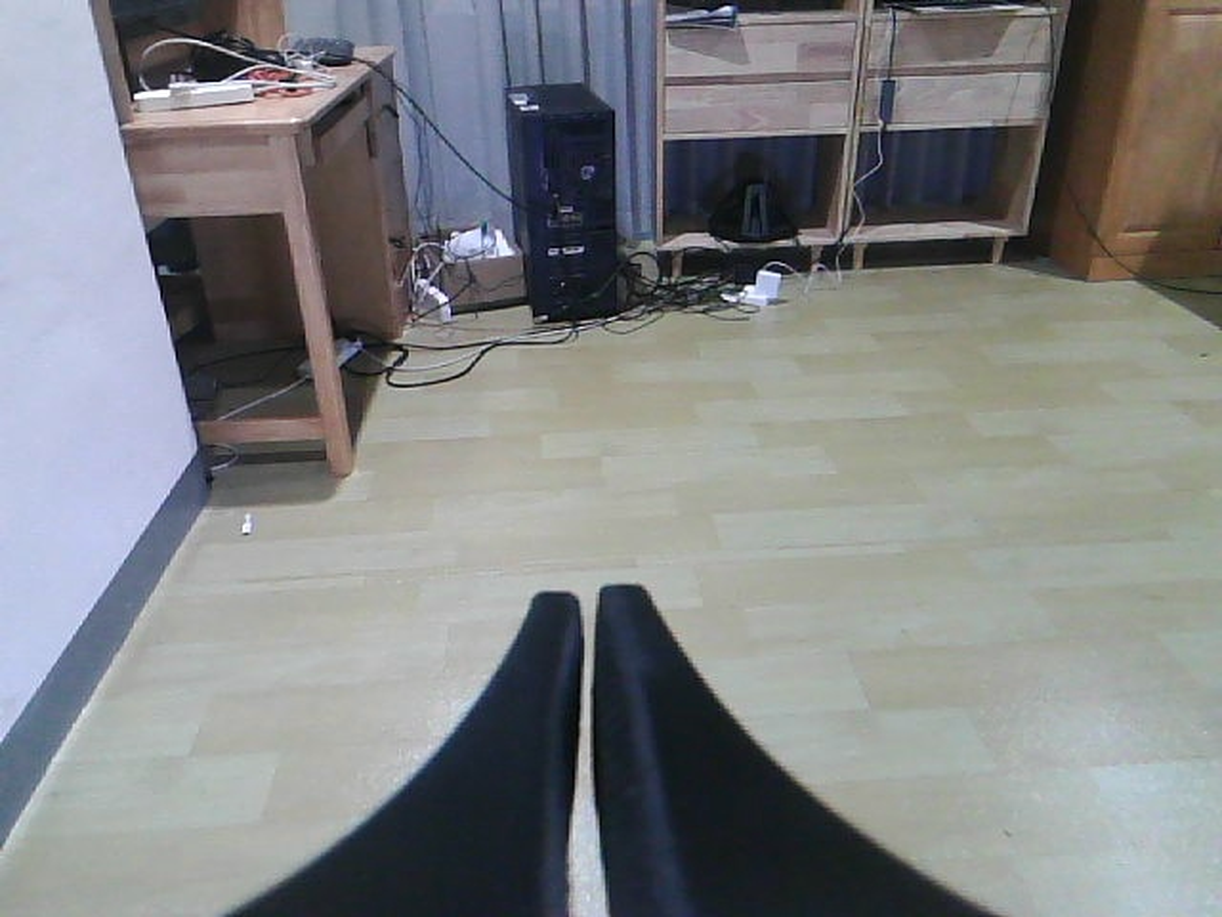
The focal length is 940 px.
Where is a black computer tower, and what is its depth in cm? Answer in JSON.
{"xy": [562, 128], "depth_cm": 247.1}
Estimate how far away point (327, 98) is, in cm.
182.8
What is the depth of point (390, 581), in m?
1.643
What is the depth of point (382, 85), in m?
2.490
